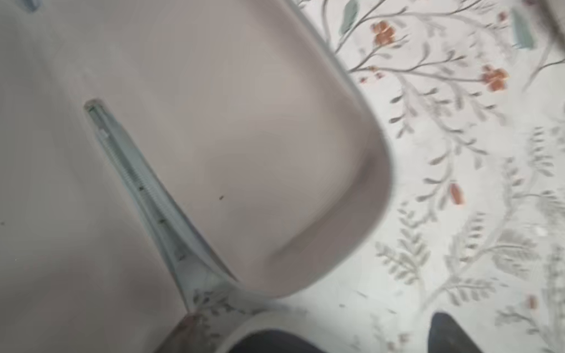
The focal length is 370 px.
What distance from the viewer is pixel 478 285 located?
18.4 cm

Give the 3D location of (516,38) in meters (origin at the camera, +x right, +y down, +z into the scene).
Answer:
(0.158, -0.087, 0.225)

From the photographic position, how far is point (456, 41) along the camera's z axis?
21.3cm

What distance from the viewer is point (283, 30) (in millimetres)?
148

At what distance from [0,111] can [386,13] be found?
0.616 feet

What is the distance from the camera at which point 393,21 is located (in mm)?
207

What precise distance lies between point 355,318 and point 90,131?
0.429ft

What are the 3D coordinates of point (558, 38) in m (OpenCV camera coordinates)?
(0.195, -0.091, 0.232)

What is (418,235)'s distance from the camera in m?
0.18

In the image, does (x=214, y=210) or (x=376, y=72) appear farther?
(x=376, y=72)

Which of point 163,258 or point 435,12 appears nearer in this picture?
point 163,258

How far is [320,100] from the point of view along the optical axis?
152mm

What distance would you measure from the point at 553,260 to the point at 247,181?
17.1cm

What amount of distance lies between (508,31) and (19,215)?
0.28 metres

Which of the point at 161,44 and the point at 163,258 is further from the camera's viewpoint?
the point at 161,44

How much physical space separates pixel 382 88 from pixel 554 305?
5.50 inches

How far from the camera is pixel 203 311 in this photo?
151mm

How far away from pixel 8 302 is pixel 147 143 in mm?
65

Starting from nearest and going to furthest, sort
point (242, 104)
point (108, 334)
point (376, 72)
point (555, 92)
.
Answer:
point (108, 334) < point (242, 104) < point (376, 72) < point (555, 92)

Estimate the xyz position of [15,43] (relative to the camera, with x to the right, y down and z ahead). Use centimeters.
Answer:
(-11.1, -5.3, 16.4)

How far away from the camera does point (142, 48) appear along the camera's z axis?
0.17m

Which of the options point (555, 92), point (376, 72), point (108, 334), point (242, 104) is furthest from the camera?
point (555, 92)

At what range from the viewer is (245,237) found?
158mm
